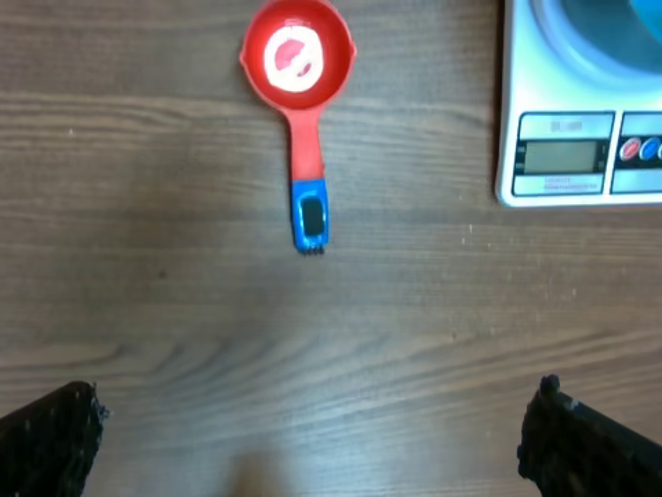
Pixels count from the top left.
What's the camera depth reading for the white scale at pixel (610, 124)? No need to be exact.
30 cm.
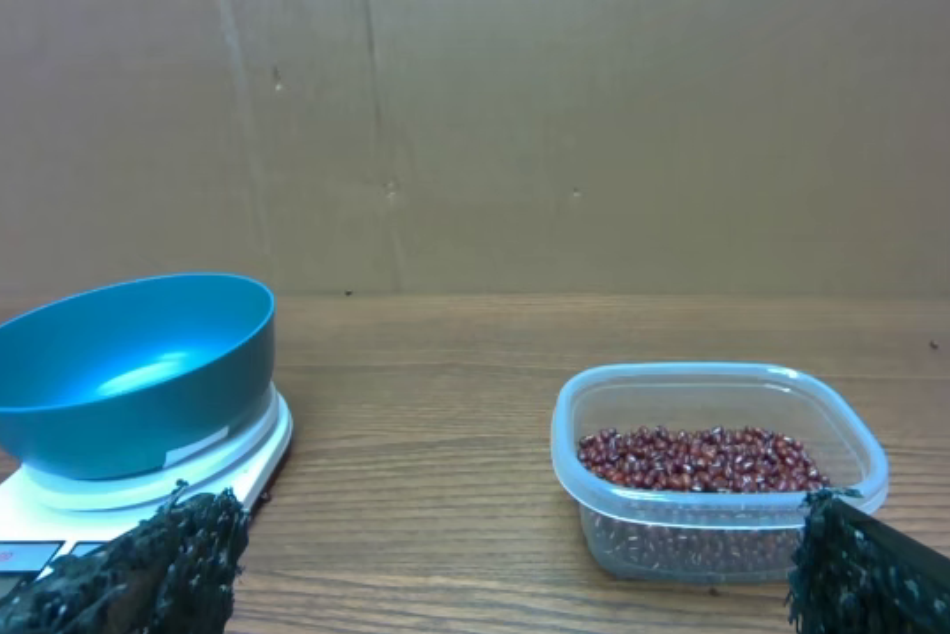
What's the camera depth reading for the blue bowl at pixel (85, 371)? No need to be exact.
39 cm.
